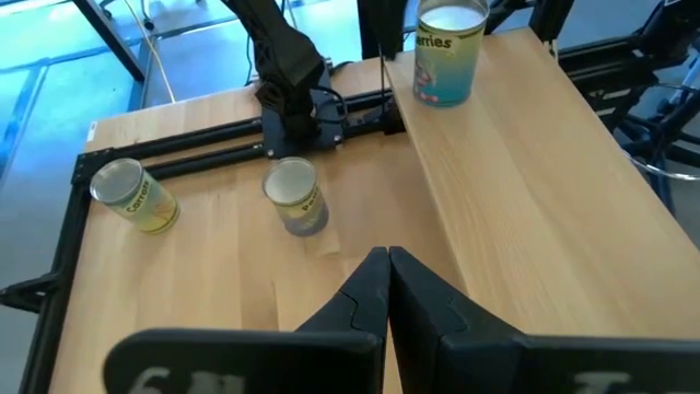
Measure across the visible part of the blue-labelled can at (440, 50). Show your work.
Physical size ≈ 6.1 cm
Opposite edges: (416, 48), (477, 55)
Size in pixels = sqrt((477 - 416)^2 + (55 - 48)^2) = 61 px
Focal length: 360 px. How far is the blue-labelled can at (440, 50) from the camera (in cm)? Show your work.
Depth = focal length * physical size / size in pixels = 360 * 6.1 / 61 = 36.0 cm
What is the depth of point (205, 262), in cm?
49.7
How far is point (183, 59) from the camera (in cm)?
209.7
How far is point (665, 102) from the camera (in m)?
1.41
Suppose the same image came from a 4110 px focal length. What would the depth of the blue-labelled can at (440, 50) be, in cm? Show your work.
Depth = focal length * physical size / size in pixels = 4110 * 6.1 / 61 = 411.0 cm
